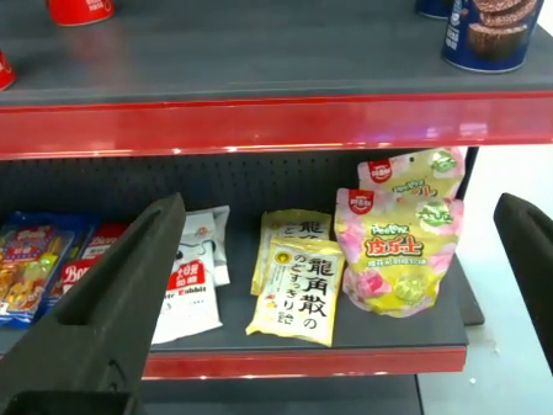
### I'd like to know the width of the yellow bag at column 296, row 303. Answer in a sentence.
From the image, the width of the yellow bag at column 296, row 303 is estimated at 11.9 cm.

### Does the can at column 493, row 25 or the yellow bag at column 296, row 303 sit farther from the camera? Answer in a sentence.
Between the yellow bag at column 296, row 303 and the can at column 493, row 25, the one that lies farther from the camera is the yellow bag.

